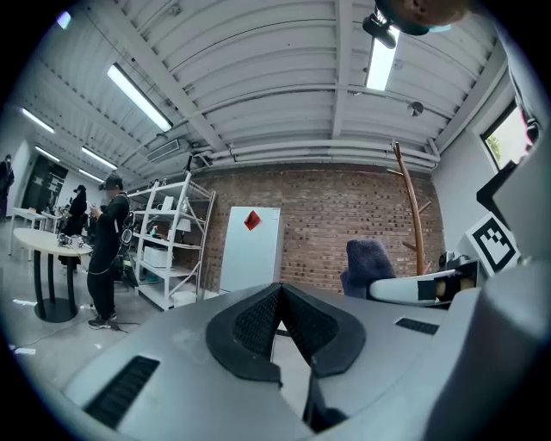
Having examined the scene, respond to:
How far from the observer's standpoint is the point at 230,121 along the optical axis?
1.662 m

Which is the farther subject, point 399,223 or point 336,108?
point 399,223

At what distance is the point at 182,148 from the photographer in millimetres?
1857

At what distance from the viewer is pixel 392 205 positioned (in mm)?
1538

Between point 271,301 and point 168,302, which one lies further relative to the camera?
point 168,302

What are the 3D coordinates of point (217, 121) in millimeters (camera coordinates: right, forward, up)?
(-963, 1649, 1550)

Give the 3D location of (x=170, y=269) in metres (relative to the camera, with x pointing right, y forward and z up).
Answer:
(-1.654, 1.597, -0.759)

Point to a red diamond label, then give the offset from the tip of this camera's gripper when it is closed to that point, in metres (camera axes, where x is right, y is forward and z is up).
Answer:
(250, 220), offset (-0.284, 1.127, 0.050)

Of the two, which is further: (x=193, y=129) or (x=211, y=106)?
(x=193, y=129)

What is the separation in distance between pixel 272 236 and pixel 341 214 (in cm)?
106.3

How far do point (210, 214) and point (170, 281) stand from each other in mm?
1563

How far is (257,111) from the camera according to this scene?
1.510m

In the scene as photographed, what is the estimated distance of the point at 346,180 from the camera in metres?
1.780

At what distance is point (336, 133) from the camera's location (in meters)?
1.504

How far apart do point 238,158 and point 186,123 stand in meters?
1.137

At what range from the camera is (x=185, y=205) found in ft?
5.249

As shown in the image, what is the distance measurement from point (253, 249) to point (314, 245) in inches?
33.37

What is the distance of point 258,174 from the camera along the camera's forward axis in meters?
2.116
